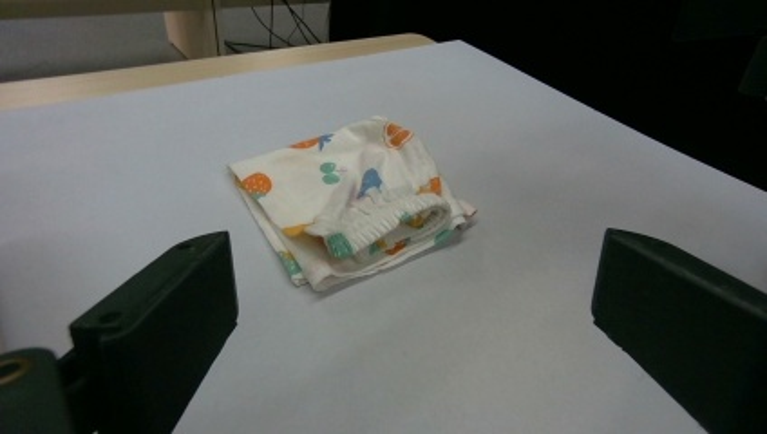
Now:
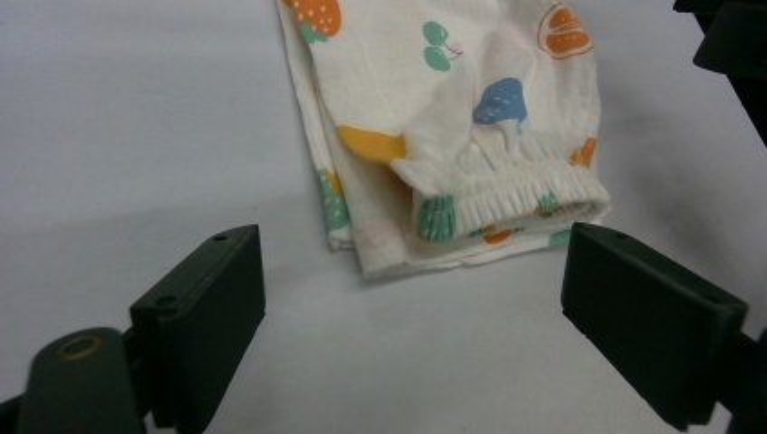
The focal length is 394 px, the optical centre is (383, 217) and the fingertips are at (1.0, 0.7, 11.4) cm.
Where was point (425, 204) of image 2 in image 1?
[328, 242]
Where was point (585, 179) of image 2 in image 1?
[426, 198]
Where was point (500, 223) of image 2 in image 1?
[384, 238]
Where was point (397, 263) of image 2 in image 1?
[326, 275]
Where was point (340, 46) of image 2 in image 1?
[274, 194]
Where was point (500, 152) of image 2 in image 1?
[370, 205]
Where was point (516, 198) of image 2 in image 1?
[385, 222]
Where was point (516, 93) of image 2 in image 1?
[372, 174]
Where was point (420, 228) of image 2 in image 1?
[332, 254]
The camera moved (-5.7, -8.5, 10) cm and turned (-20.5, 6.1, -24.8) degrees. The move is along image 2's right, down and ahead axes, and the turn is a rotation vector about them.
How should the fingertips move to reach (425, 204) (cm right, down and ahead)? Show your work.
In image 1: (328, 242)
Lens distortion: small
Corrected for the turn = (328, 242) rotated by (20.5, -6.1, 24.8) degrees = (307, 63)
Parallax in y = 63 - 204 = -141 px
Pixels from centre = 63 - 217 = -154 px
Depth = (focal length · move down - pixels from centre · move ahead) / parallax = (394 · (-8.5) - (-154) · 10) / (-141) = (-3349 - (-1540)) / (-141) = -1809 / (-141) = 12.8 cm
Right of the camera = (x - centre x) · depth / focal length = (425 - 383) · 12.8 / 394 = 1.4 cm
Down from the camera = (y - centre y) · depth / focal length = (204 - 217) · 12.8 / 394 = -0.4 cm
From the fingertips = (right, down, depth) - fingertips = (1.4, -0.4, 12.8) - (1.0, 0.7, 11.4) = (0.4, -1.1, 1.4) cm
Between the fingers? no
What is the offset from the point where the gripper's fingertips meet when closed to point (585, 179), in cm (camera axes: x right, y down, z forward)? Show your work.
In image 1: (426, 198)
Lens distortion: small
Corrected for the turn = (426, 198) rotated by (20.5, -6.1, 24.8) degrees = (422, 66)
Parallax in x = 422 - 585 = -163 px
Pixels from centre = 422 - 383 = 39 px
Depth = (focal length · move right - pixels from centre · move ahead) / parallax = (394 · (-5.7) - 39 · 10) / (-163) = (-2245.8 - 390) / (-163) = -2635.8 / (-163) = 16.2 cm
Right of the camera = (x - centre x) · depth / focal length = (585 - 383) · 16.2 / 394 = 8.3 cm
Down from the camera = (y - centre y) · depth / focal length = (179 - 217) · 16.2 / 394 = -1.6 cm
From the fingertips = (right, down, depth) - fingertips = (8.3, -1.6, 16.2) - (1.0, 0.7, 11.4) = (7.3, -2.3, 4.8) cm
Between the fingers? no
